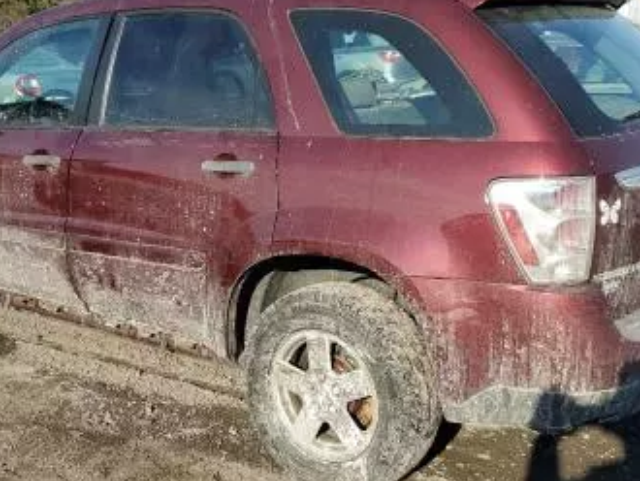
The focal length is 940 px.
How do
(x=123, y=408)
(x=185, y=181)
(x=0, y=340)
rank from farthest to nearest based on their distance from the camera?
1. (x=0, y=340)
2. (x=123, y=408)
3. (x=185, y=181)

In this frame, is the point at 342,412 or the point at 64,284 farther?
the point at 64,284

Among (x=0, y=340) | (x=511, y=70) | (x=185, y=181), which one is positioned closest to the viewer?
(x=511, y=70)

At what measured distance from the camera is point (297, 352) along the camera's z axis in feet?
11.1

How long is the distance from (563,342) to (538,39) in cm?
102

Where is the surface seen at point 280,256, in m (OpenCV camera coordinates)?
(-0.14, 0.06, 3.29)

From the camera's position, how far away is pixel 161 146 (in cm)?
362

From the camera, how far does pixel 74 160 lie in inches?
154

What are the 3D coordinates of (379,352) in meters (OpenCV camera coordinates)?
(0.19, 0.37, 3.10)

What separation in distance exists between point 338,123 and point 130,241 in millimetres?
1057

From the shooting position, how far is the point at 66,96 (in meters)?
4.08

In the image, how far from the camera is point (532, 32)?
3.19m

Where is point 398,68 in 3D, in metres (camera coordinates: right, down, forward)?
(0.26, -0.57, 3.17)

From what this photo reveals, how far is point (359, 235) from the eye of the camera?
307cm

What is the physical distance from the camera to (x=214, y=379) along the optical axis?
14.7ft

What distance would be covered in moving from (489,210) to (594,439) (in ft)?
4.79

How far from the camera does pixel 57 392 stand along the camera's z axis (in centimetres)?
432

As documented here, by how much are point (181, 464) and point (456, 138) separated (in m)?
1.66

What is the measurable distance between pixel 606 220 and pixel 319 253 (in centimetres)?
92

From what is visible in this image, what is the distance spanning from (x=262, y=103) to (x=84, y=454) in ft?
5.10

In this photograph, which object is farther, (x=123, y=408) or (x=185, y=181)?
(x=123, y=408)

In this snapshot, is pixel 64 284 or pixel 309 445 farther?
pixel 64 284

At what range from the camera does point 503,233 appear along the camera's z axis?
2837 mm
